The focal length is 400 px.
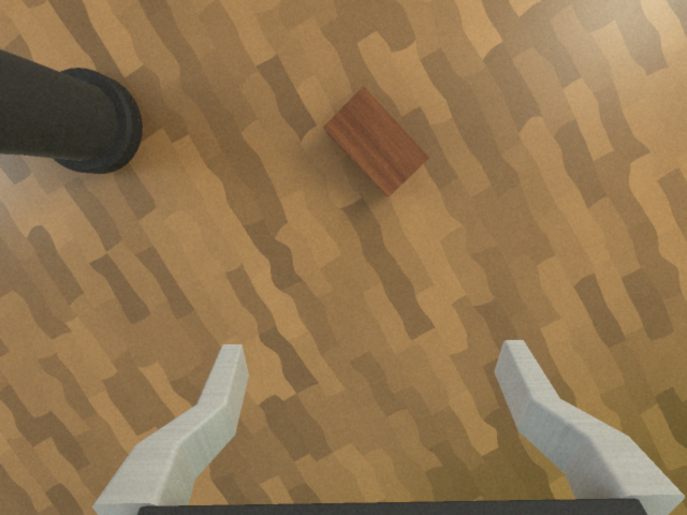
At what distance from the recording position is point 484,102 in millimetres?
348

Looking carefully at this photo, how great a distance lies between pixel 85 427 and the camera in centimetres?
41.7

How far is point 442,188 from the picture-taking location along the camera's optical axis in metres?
0.36

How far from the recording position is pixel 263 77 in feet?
1.16

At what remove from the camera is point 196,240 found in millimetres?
380

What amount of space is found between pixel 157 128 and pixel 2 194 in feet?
0.56

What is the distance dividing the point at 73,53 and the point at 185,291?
0.24 meters

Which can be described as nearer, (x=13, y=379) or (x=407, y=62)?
(x=407, y=62)

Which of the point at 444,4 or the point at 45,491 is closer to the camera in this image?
the point at 444,4

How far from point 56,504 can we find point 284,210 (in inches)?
16.27

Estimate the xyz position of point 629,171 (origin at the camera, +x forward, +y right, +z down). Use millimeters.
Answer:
(351, 254, -77)

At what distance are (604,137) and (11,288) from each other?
1.909 ft

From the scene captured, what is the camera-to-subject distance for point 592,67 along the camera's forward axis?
340 mm

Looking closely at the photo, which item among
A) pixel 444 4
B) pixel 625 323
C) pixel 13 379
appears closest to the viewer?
pixel 444 4

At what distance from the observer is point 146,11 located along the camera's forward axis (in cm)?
35.0

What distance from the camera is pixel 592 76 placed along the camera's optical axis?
0.34 metres

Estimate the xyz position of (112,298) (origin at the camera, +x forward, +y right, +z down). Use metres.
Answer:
(0.394, -0.230, 0.041)
